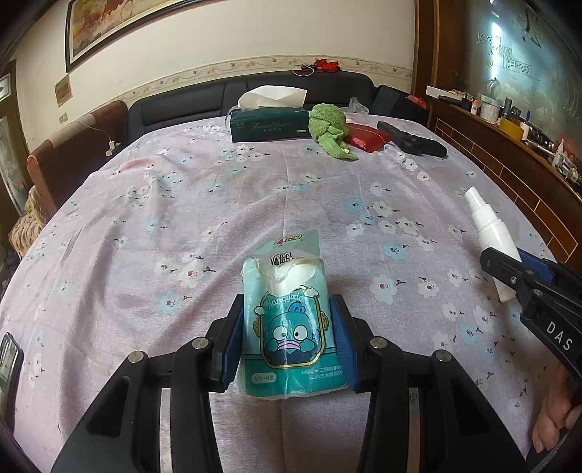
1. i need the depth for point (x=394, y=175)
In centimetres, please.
Depth: 28 centimetres.
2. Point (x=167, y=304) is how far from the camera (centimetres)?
15 centimetres or so.
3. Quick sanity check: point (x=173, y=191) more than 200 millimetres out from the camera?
yep
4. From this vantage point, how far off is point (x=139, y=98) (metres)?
About 1.24 metres.
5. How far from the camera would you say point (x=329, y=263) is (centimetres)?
Approximately 18 centimetres.
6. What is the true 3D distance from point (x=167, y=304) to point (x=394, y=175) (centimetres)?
That's roughly 31 centimetres.
